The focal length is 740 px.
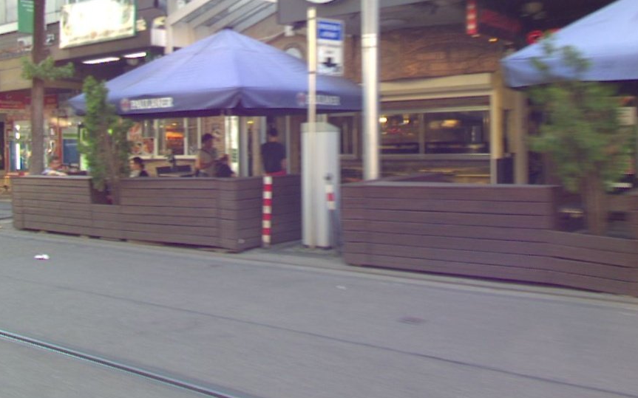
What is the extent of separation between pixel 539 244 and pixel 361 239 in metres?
3.63

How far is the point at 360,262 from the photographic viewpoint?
350 inches

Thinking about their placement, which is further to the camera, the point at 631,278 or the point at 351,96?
the point at 351,96

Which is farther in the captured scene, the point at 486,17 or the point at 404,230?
the point at 486,17

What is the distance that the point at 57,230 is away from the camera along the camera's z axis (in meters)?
12.7

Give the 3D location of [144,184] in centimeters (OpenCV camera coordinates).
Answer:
(-267, -22, 1109)

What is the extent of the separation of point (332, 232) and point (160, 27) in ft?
24.4

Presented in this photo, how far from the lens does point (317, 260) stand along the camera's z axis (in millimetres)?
9376

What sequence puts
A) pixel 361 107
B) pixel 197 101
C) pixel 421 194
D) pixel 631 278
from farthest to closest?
pixel 361 107 → pixel 197 101 → pixel 421 194 → pixel 631 278

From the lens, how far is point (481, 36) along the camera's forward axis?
42.7 ft

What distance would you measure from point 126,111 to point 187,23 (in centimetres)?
485

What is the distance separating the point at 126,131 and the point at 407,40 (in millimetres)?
5362

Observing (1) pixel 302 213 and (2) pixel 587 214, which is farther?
(1) pixel 302 213

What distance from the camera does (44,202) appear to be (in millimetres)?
12757

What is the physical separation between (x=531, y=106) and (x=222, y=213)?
676cm

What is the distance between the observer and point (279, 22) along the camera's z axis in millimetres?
15922

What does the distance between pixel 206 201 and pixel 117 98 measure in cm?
266

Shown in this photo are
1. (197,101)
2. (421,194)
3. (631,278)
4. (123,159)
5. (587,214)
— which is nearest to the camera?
(631,278)

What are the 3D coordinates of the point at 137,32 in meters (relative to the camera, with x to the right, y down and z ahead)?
(-3.82, -3.42, 15.11)

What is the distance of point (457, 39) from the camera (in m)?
13.2

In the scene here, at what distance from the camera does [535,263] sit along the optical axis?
7.67 metres

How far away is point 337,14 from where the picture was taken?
12.3 metres

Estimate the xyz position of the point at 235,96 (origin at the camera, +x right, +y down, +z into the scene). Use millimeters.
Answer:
(-1178, -1399, 10199)
